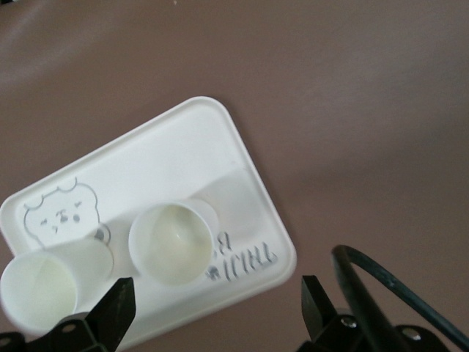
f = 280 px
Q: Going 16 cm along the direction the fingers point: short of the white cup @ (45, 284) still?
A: no
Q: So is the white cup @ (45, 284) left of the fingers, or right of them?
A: left
